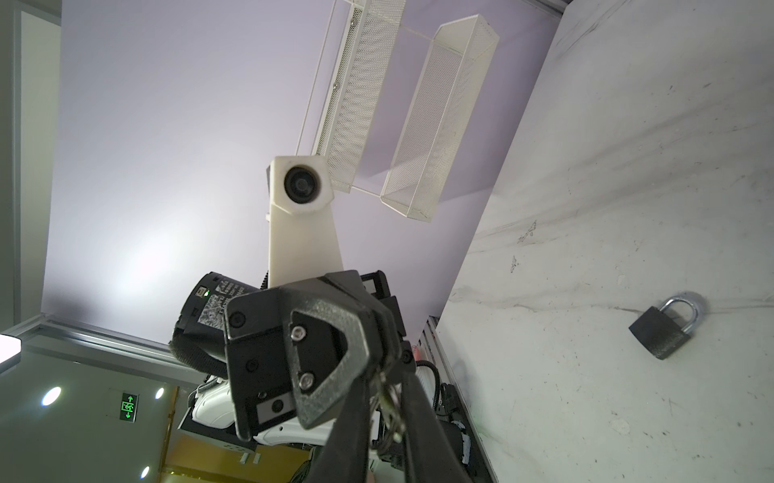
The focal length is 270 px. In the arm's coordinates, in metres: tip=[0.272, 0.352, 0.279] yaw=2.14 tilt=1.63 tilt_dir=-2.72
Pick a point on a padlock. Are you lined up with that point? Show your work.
Padlock: at (657, 331)
Going straight down, the gripper lands at: (379, 388)
Offset right in the picture ≈ 0.021 m
Offset up in the picture ≈ 0.121 m
Picture right, in the arm's axes = (cos(yaw), sin(yaw)) = (cos(2.14), sin(2.14)) = (-0.539, 0.842)
Picture up, in the arm's axes = (-sin(yaw), cos(yaw)) = (-0.842, -0.539)
Move = offset right · picture right + offset up · picture up = 0.021 · (-0.539, 0.842) + 0.121 · (-0.842, -0.539) = (-0.113, -0.048) m
New position = tip + move = (0.272, 0.352) + (-0.113, -0.048) = (0.159, 0.304) m
Length of the move = √((-0.113)² + (-0.048)²) = 0.123 m
Lined up (within 0.02 m)? 0.123 ≥ 0.02, so no
